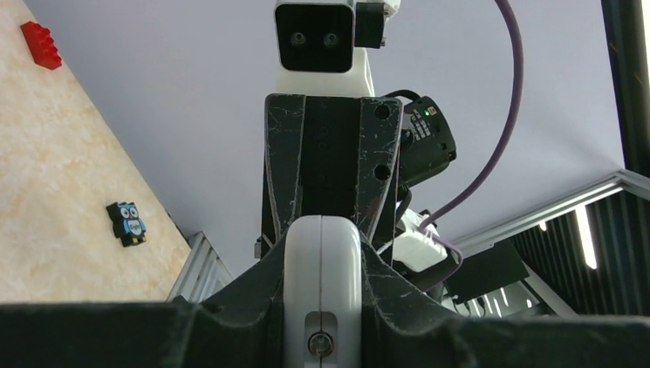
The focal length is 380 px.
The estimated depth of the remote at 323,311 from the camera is 7.7cm.
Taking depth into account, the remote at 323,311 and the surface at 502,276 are 107.0cm apart.
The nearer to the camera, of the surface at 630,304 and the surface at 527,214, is the surface at 527,214.
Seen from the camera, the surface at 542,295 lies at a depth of 450.8cm.
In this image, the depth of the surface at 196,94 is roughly 72.4cm.
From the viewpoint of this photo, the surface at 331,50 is 20.4cm away.
